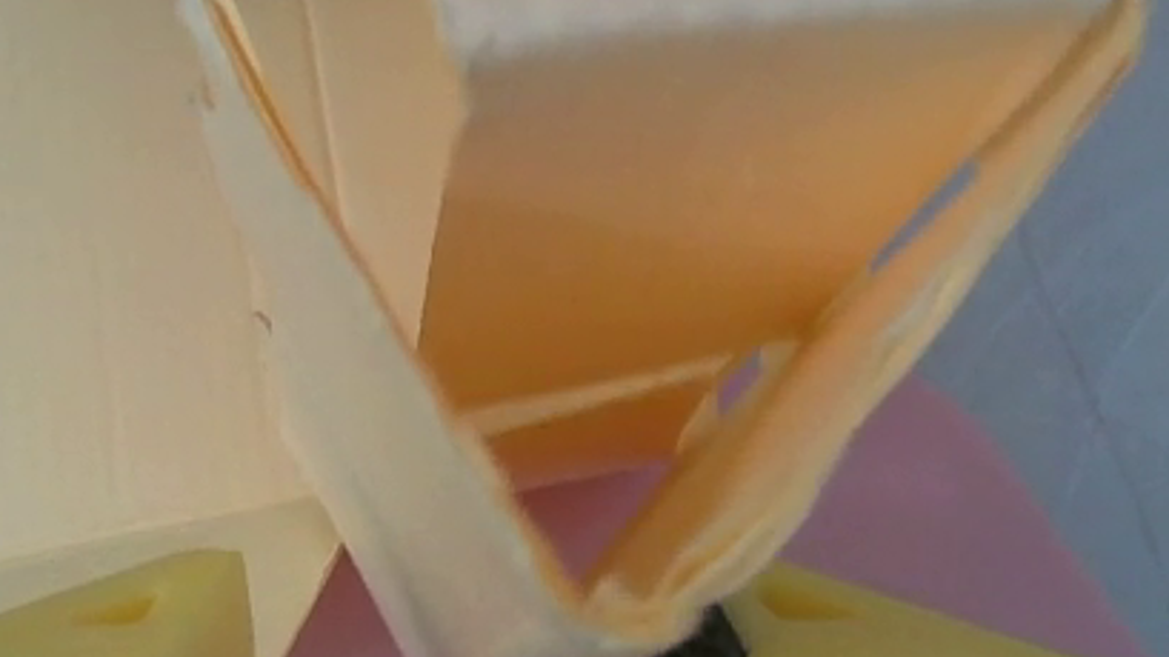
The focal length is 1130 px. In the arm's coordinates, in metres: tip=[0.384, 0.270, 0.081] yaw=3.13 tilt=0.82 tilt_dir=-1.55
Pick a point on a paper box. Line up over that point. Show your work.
Paper box: at (655, 7)
Where the gripper would land: (477, 612)
Gap right in the picture: about 0.013 m
Gap up in the picture: about 0.029 m
Picture right, in the arm's axes = (cos(yaw), sin(yaw)) = (cos(3.13), sin(3.13)) = (-1.000, 0.012)
Picture up, in the arm's axes = (-sin(yaw), cos(yaw)) = (-0.012, -1.000)
Move = gap right * picture right + gap up * picture up = 0.013 * (-1.000, 0.012) + 0.029 * (-0.012, -1.000) = (-0.013, -0.029) m
Target = tip + move = (0.384, 0.270) + (-0.013, -0.029) = (0.371, 0.241) m
Length of the move = sqrt((-0.013)^2 + (-0.029)^2) = 0.032 m
Lined up before the move (within 0.02 m)? 0.032 >= 0.02, so no
